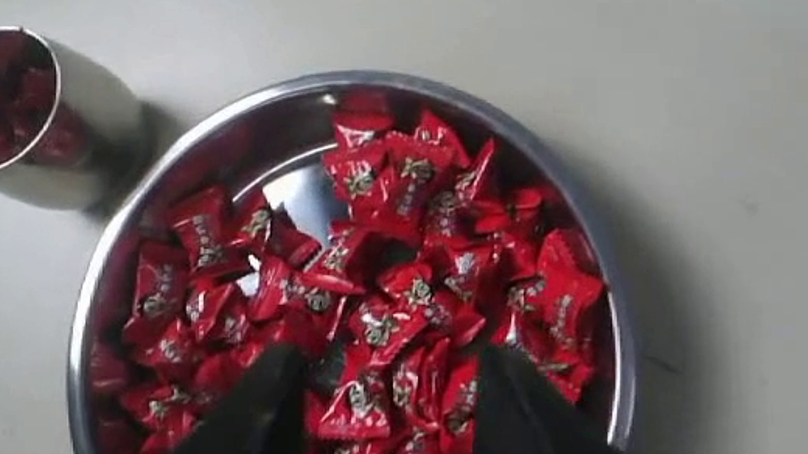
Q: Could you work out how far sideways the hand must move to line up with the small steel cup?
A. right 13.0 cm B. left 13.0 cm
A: B. left 13.0 cm
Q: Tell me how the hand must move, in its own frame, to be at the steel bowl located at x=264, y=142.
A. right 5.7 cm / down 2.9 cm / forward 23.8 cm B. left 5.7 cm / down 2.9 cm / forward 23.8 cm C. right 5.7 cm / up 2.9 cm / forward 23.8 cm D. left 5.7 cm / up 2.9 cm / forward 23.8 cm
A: B. left 5.7 cm / down 2.9 cm / forward 23.8 cm
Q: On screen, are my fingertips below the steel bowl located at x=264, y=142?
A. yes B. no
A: A. yes
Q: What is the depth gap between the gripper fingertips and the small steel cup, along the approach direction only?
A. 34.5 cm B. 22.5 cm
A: B. 22.5 cm
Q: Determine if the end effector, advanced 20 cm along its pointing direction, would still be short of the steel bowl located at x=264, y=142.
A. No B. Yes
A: B. Yes
